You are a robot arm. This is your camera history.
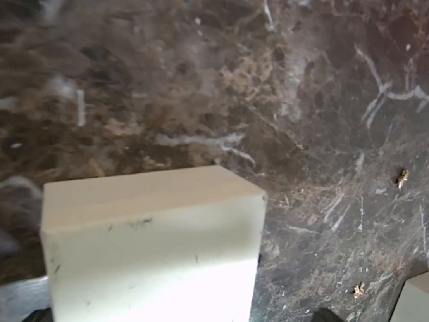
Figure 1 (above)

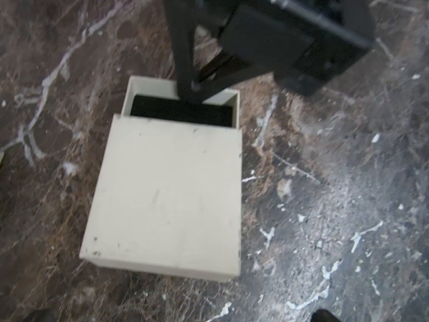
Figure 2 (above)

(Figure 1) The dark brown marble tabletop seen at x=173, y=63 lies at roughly 11 centimeters from the camera.
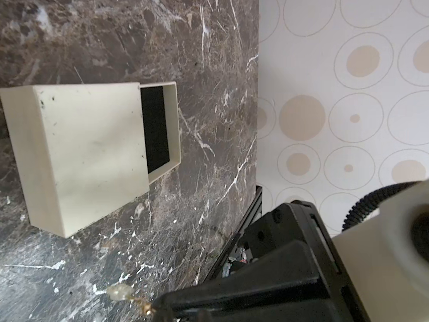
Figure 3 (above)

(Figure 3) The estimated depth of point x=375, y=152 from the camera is 65 centimeters.
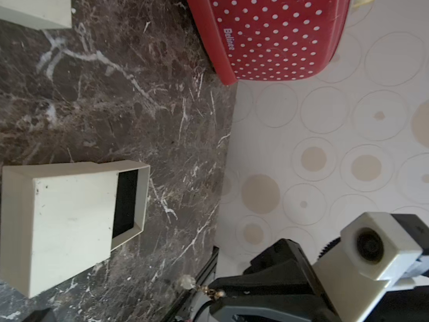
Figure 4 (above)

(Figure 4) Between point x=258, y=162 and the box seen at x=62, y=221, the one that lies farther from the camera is point x=258, y=162.
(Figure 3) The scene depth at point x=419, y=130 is 61 centimeters.
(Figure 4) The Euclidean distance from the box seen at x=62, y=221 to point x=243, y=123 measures 62 centimeters.
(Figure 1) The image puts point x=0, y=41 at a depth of 8 centimeters.
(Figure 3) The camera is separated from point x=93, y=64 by 19 centimeters.
